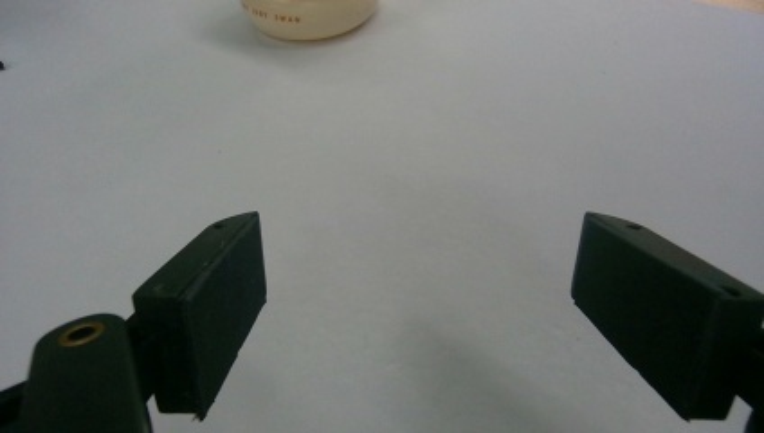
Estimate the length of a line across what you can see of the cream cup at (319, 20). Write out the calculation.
Actual size ≈ 8.0 cm
Opposite edges: (251, 20), (366, 20)
Size in the image = 366 − 251 = 115 px
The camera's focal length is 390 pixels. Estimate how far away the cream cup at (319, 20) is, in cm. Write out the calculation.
Depth = focal length × actual size ÷ size in the image = 390 × 8.0 ÷ 115 = 27.1 cm
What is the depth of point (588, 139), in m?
0.205
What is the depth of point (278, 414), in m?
0.132
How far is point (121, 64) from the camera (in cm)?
27.0
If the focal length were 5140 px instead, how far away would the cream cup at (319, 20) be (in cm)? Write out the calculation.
Depth = focal length × actual size ÷ size in the image = 5140 × 8.0 ÷ 115 = 357.6 cm
